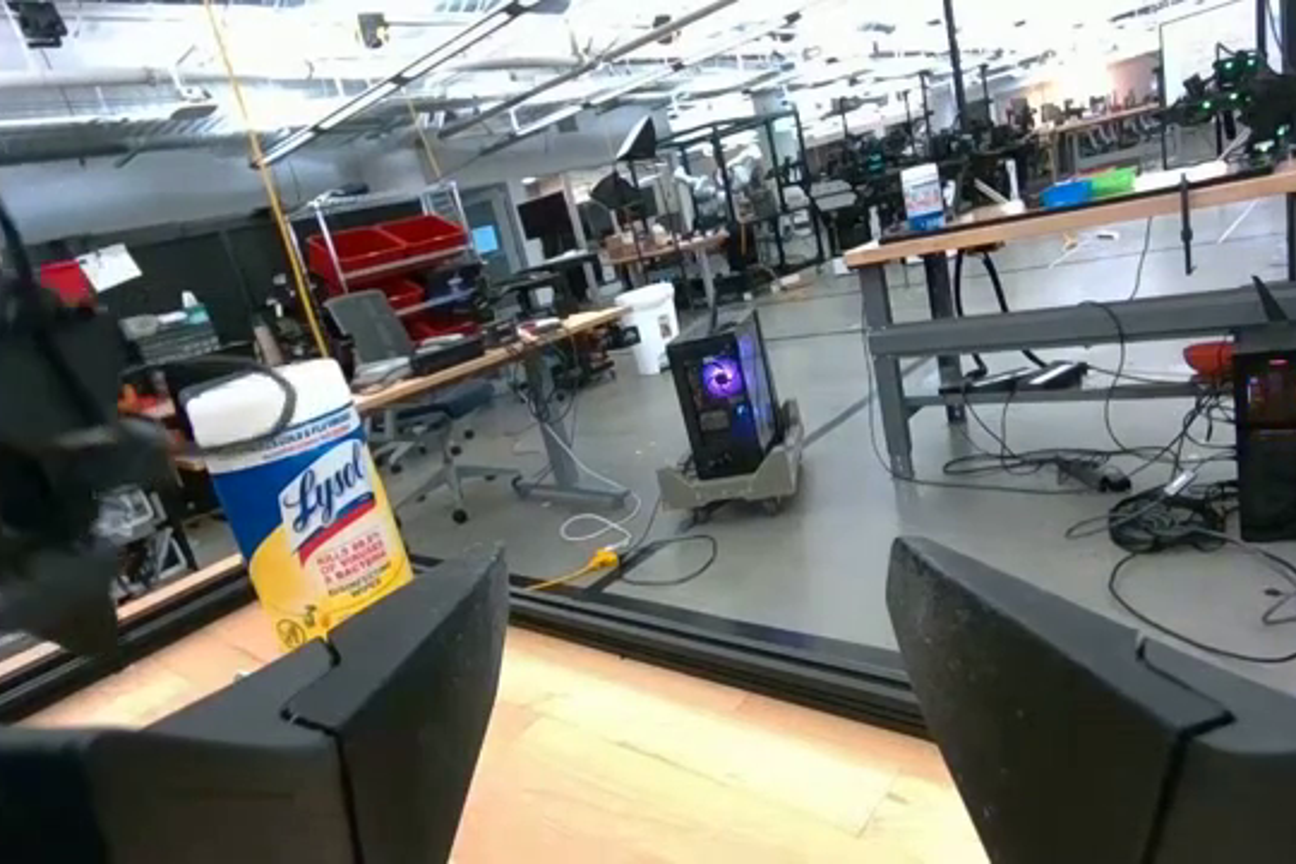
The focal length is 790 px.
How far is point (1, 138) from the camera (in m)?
4.011
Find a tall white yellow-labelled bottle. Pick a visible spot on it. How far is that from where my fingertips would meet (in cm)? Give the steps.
Where the fingertips would meet: at (697, 570), depth ~ 10.9 cm
Tall white yellow-labelled bottle: at (298, 483), depth ~ 50.9 cm
Ahead = object depth - fingertip depth = 50.9 - 10.9 = 40.0 cm
Right of the fingertips ~ -22.1 cm
Down from the fingertips ~ 1.2 cm
Distance = sqrt(ahead**2 + right**2 + down**2) = sqrt(40.0**2 + (-22.1)**2 + 1.2**2) = 45.7 cm
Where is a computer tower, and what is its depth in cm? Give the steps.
Location: (721, 368)
Opposite edges: (712, 334), (745, 474)
Size in the image = sqrt((745 - 712)**2 + (474 - 334)**2) = 144 px
Real size ~ 47.9 cm
Depth = focal length * real size / size in the image = 790 * 47.9 / 144 = 262.8 cm
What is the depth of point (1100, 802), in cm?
6.6
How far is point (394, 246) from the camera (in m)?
4.739
